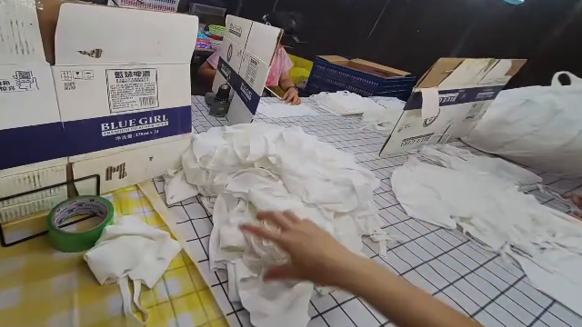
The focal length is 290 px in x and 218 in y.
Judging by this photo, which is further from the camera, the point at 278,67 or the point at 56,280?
the point at 278,67

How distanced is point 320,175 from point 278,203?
12.3 cm

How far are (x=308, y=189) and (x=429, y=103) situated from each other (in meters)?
0.615

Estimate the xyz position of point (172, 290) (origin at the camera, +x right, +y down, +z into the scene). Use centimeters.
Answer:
(-17.5, 24.0, 47.7)

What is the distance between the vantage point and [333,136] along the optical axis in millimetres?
1161

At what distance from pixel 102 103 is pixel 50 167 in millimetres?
160

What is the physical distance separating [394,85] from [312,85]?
695 mm

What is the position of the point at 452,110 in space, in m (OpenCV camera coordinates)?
(0.587, -0.270, 1.168)

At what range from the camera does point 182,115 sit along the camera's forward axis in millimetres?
559

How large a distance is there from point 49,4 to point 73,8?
0.044m

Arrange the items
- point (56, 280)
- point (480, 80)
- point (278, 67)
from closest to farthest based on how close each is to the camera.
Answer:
point (56, 280), point (480, 80), point (278, 67)

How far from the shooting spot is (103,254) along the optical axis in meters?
0.434

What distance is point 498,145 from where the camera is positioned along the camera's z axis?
4.779 ft

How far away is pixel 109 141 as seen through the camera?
476mm

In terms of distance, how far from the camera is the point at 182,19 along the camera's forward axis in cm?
41.2

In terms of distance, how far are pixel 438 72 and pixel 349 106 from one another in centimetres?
69.1

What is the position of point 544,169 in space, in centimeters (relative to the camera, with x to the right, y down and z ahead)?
(99.4, -0.1, 142.8)

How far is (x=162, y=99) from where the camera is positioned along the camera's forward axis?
503mm

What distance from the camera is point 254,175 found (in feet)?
1.905

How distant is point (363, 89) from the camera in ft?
7.778

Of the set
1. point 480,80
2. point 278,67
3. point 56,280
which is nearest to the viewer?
point 56,280

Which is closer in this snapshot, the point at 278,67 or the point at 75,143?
the point at 75,143
